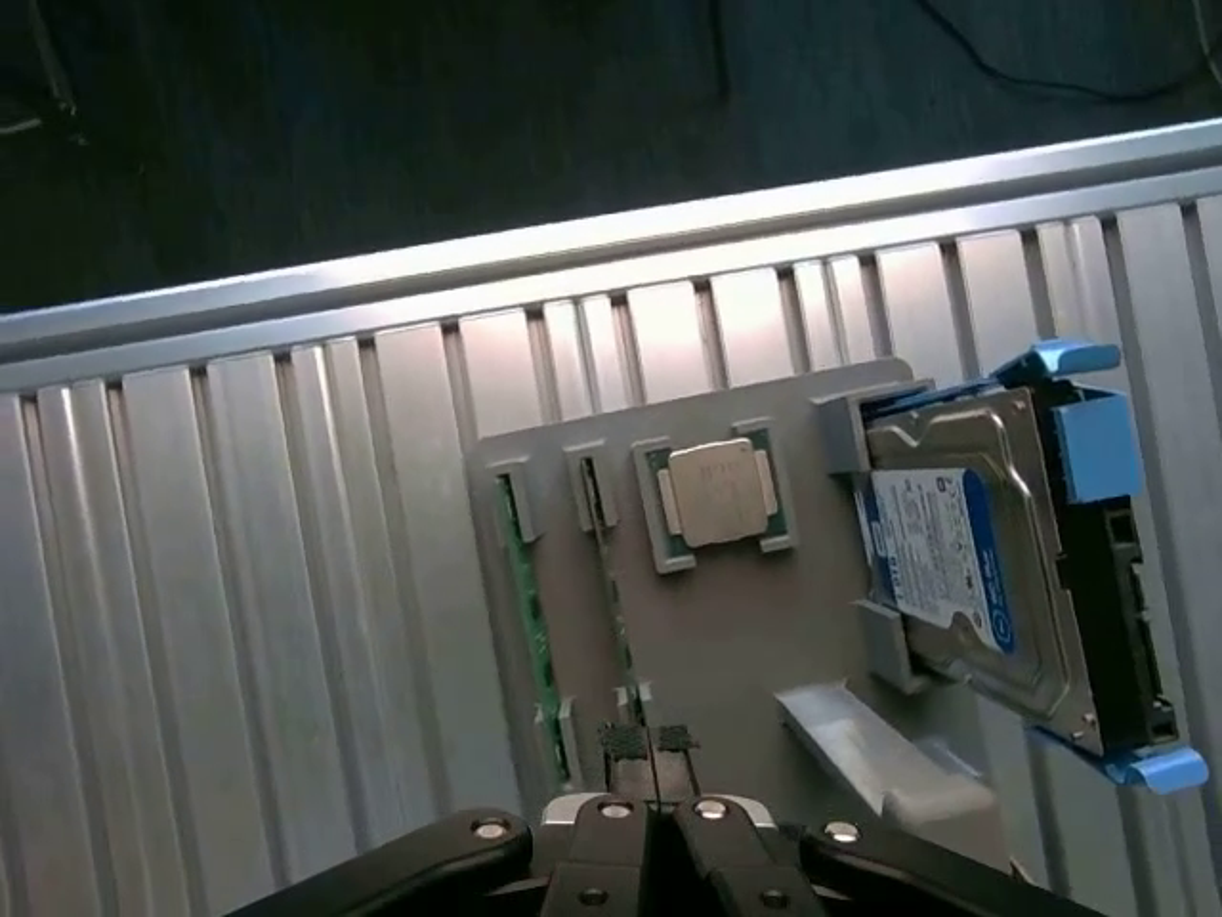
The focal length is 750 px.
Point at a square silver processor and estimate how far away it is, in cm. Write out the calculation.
Location: (715, 495)
Edges: (662, 503), (769, 482)
Apparent span = sqrt((769 - 662)^2 + (503 - 482)^2) = 109 px
Physical span ≈ 4.8 cm
Distance from the camera = focal length * physical span / apparent span = 750 * 4.8 / 109 = 33.0 cm
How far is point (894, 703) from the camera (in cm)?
34.5
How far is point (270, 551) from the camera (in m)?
0.34
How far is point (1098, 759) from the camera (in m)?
0.20
